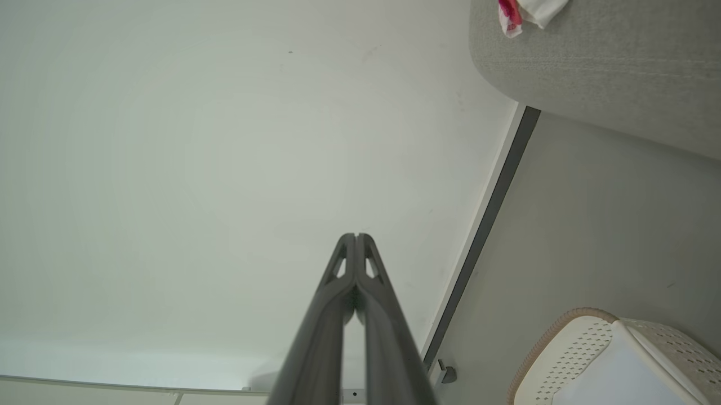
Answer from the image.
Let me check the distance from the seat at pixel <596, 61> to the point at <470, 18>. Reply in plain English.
Straight-line distance, the seat at pixel <596, 61> to the point at <470, 18>: 22.0 centimetres.
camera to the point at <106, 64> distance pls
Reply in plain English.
The camera is separated from the point at <106, 64> by 53.4 centimetres.
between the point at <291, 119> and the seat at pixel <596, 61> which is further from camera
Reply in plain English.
In terms of distance to the camera, between the point at <291, 119> and the seat at pixel <596, 61> the larger belongs to the point at <291, 119>.
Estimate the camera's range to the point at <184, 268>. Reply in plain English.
The point at <184, 268> is at a depth of 80.8 centimetres.
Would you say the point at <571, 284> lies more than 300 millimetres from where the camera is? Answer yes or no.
Yes.
